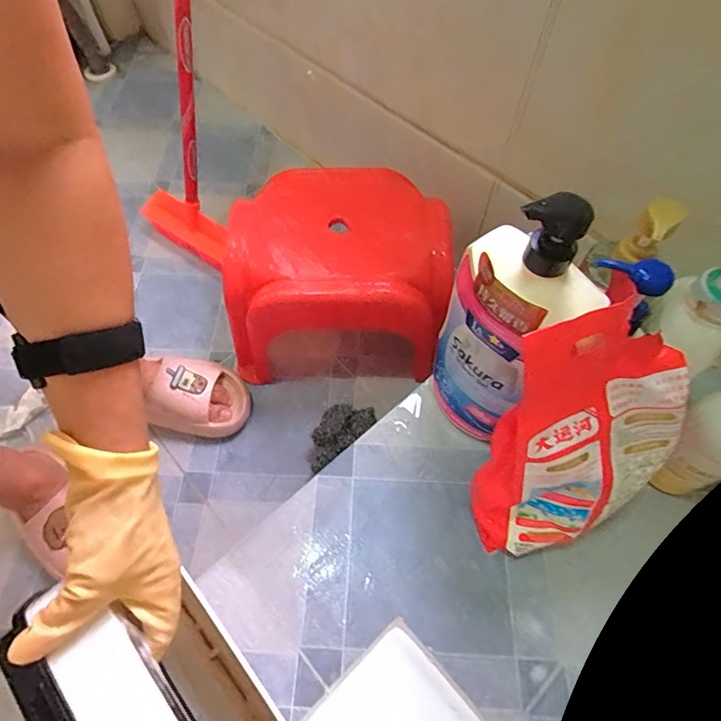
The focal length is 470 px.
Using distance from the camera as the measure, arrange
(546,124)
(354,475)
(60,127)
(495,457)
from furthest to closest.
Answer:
(546,124), (354,475), (495,457), (60,127)

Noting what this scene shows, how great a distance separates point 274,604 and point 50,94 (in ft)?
1.497

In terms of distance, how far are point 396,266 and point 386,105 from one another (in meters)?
0.342

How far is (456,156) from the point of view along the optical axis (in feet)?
2.432

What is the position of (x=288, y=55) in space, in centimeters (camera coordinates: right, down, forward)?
(-14.0, -59.7, 91.5)

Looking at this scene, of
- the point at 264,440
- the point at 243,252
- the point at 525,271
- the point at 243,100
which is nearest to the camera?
the point at 525,271

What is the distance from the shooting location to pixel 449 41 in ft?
2.127

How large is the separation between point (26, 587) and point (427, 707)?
1.830 ft

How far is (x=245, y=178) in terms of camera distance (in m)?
1.033

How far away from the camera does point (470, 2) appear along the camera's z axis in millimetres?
584

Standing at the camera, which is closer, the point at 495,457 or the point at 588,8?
the point at 495,457

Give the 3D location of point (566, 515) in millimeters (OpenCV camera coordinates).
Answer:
(199, 150, 450)

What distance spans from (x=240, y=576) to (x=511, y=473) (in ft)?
0.974

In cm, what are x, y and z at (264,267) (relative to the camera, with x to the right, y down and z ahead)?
(-13.4, -12.9, 64.8)

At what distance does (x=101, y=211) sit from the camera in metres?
0.260

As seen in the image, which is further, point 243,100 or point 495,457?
point 243,100

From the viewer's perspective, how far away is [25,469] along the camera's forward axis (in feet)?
1.994

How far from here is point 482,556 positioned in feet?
1.637

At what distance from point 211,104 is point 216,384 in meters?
0.771

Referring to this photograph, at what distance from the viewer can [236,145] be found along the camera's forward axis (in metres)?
1.064

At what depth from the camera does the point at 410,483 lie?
1.775ft

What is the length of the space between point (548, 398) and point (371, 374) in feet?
1.534
